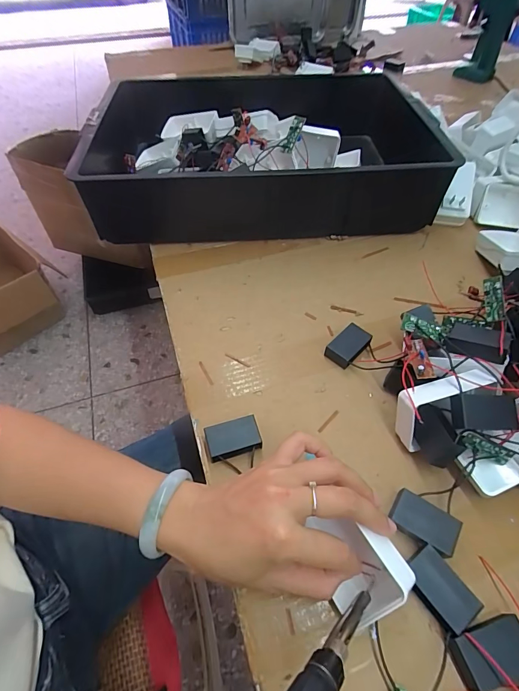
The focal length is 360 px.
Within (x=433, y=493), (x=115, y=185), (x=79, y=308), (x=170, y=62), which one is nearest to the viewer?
(x=433, y=493)

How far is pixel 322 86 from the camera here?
634 millimetres

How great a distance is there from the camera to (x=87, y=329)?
4.582ft

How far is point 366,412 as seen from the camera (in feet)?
1.17

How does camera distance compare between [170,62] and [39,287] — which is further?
[39,287]

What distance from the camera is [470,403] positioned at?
0.30m

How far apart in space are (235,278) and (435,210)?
29.5cm

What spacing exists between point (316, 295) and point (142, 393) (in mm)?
930

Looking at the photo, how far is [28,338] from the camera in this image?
51.32 inches

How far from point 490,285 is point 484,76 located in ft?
3.07

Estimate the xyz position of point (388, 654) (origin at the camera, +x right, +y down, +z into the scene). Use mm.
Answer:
(89, 212, 245)

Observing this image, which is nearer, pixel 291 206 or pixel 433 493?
pixel 433 493

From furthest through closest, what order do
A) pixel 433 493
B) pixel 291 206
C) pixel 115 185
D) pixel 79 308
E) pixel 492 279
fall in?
pixel 79 308, pixel 291 206, pixel 115 185, pixel 492 279, pixel 433 493

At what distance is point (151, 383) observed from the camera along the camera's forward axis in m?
1.25

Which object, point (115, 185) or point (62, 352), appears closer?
point (115, 185)

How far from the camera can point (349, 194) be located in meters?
0.47

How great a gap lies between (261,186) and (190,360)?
233 mm

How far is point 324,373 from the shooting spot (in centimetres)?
38.3

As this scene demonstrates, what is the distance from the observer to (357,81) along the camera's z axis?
64.5 centimetres

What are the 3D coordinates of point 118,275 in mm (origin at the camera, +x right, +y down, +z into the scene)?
(-611, -306, 1550)

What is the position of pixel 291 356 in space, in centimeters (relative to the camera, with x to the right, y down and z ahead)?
(3.6, 1.2, 39.8)

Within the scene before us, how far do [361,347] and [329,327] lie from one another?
50 mm

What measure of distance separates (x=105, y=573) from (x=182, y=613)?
586 mm
